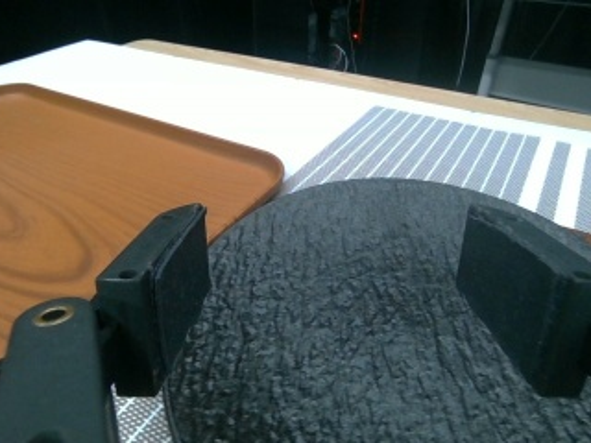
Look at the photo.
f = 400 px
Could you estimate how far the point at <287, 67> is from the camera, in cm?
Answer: 54.2 centimeters
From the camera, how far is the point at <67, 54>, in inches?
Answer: 22.7 inches
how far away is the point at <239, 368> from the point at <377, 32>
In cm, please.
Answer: 185.5 centimeters
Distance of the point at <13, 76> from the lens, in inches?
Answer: 20.0 inches
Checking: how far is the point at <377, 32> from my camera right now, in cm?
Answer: 174.4 centimeters
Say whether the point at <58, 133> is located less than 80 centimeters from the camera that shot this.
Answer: yes
